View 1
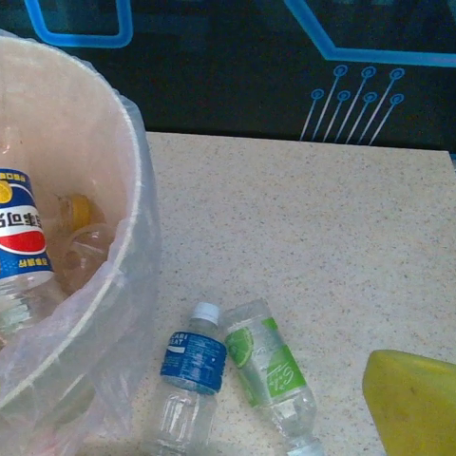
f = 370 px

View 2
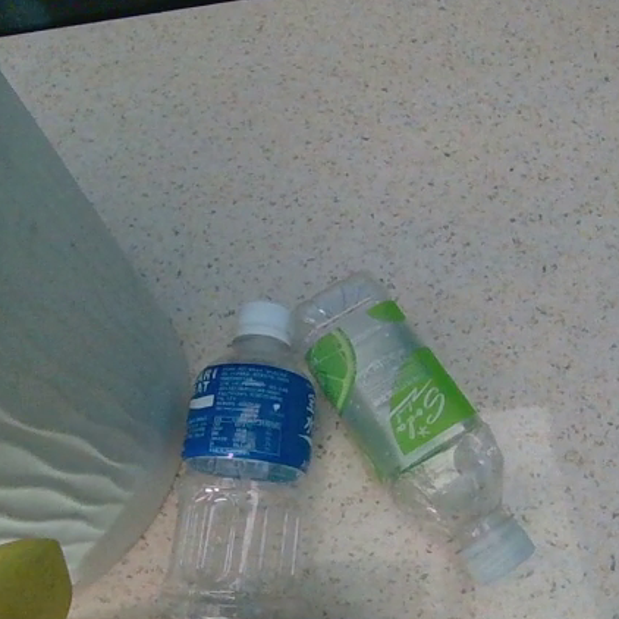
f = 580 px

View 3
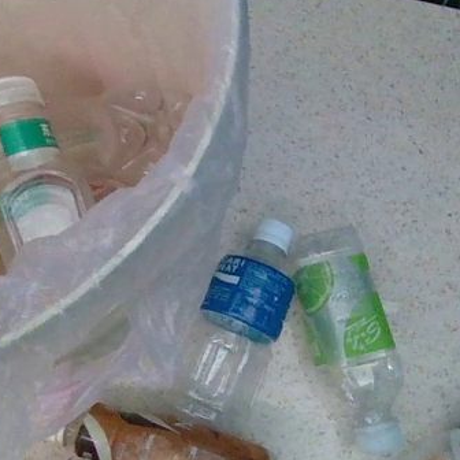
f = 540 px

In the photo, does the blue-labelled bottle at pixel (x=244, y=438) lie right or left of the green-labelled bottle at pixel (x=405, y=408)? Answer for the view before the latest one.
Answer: left
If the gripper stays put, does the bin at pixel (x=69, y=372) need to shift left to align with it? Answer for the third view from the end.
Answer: no
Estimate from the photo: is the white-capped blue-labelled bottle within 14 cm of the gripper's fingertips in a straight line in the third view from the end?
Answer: no
